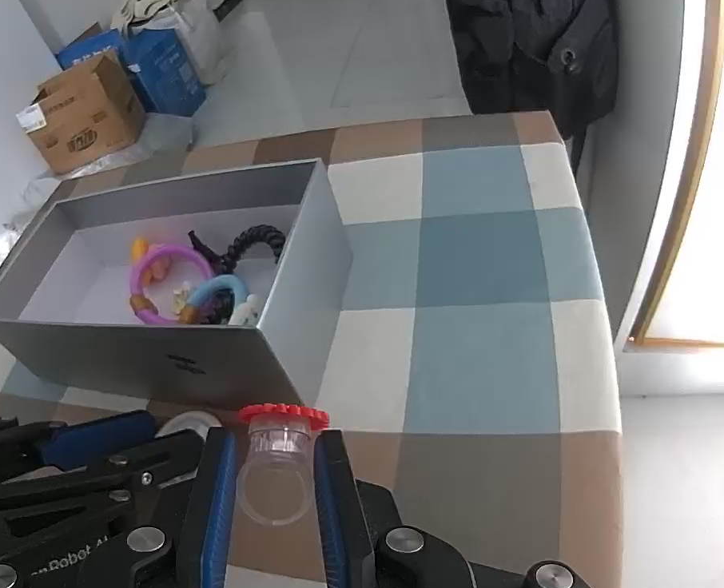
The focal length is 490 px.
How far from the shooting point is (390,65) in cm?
133.6

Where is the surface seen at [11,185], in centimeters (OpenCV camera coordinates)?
(-88.5, -29.6, 101.4)

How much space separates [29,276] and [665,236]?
491 millimetres

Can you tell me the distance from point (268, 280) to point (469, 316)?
0.108 metres

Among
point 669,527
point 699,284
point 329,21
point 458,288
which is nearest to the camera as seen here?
point 458,288

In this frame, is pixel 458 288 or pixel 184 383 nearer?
pixel 184 383

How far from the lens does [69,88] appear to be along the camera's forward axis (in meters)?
0.948

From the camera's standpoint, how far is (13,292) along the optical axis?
9.11 inches

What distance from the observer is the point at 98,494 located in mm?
126

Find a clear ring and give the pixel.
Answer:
(274, 481)

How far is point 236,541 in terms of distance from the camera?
0.171m

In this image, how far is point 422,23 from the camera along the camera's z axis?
4.977 ft

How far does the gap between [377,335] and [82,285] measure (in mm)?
200

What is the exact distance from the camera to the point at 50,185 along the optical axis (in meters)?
1.056

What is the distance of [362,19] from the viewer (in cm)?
163.8

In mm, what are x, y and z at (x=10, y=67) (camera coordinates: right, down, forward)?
(-897, -630, 963)

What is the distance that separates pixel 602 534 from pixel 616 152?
445mm

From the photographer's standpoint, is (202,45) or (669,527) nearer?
(669,527)
